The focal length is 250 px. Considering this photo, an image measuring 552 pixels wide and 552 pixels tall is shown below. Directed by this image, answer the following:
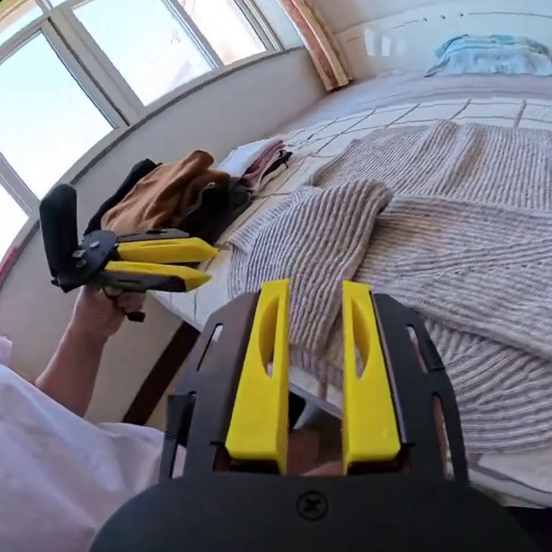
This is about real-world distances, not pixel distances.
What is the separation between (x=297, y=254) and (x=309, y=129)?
3.256 feet

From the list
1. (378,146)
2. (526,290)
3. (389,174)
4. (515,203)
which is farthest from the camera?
(378,146)

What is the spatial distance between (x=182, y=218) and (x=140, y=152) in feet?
2.941

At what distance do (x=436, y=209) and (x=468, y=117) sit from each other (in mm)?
497

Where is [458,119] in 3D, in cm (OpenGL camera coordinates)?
(43.2, 42.4, -47.0)

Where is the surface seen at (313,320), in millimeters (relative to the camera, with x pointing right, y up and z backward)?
(39, -46, -259)

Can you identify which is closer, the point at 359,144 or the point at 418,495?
the point at 418,495

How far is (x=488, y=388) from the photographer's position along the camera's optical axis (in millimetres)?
129

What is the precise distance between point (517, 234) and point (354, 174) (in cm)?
32.3

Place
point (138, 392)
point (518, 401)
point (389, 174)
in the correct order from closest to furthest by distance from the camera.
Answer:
point (518, 401), point (389, 174), point (138, 392)

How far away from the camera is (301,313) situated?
0.269 meters

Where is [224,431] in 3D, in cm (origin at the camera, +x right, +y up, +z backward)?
(-1.6, -4.2, -6.1)

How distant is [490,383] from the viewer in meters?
0.129

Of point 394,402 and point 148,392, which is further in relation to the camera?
point 148,392

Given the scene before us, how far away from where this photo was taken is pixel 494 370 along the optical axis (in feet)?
0.429

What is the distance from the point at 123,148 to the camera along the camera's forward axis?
3.505ft

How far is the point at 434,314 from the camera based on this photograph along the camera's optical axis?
0.589ft

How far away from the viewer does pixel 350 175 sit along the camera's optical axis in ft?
1.494

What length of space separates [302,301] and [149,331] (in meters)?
1.330

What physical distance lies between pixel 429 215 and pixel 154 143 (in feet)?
4.437

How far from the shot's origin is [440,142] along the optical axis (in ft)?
1.273

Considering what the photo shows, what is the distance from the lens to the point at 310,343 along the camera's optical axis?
0.838ft
